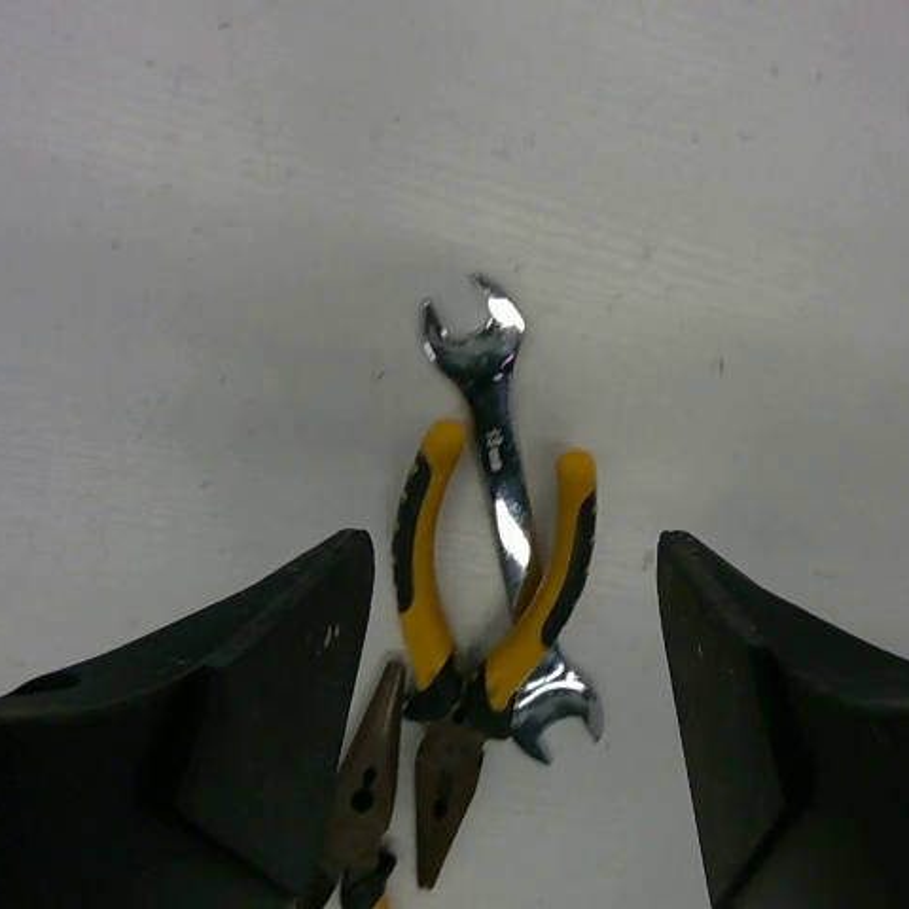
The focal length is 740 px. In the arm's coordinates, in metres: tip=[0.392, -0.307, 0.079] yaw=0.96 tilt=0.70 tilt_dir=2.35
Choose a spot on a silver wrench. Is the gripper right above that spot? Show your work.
Silver wrench: pixel (480, 360)
Where the gripper would land: (485, 473)
Gap right in the image ≈ -0.001 m
Gap up in the image ≈ 0.033 m
Image right, in the arm's axes = (cos(yaw), sin(yaw)) = (cos(0.96), sin(0.96)) = (0.574, 0.819)
Image up, in the arm's axes = (-sin(yaw), cos(yaw)) = (-0.819, 0.574)
Move = gap right × image right + gap up × image up = -0.001 × (0.574, 0.819) + 0.033 × (-0.819, 0.574) = (-0.028, 0.018) m
Target = tip + move = (0.392, -0.307) + (-0.028, 0.018) = (0.364, -0.289) m
Distance to move = √((-0.028)² + 0.018²) = 0.033 m
Lined up (within 0.02 m)? 0.033 ≥ 0.02, so no
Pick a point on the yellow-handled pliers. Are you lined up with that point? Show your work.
Yellow-handled pliers: pixel (463, 709)
Where the gripper would land: (485, 473)
Gap right in the image ≈ -0.009 m
Gap up in the image ≈ -0.073 m
Image right, in the arm's axes = (cos(yaw), sin(yaw)) = (cos(0.96), sin(0.96)) = (0.574, 0.819)
Image up, in the arm's axes = (-sin(yaw), cos(yaw)) = (-0.819, 0.574)
Move = gap right × image right + gap up × image up = -0.009 × (0.574, 0.819) + (-0.073) × (-0.819, 0.574) = (0.055, -0.049) m
Target = tip + move = (0.392, -0.307) + (0.055, -0.049) = (0.447, -0.356) m
Distance to move = √(0.055² + (-0.049)²) = 0.074 m
Lined up (within 0.02 m)? 0.074 ≥ 0.02, so no
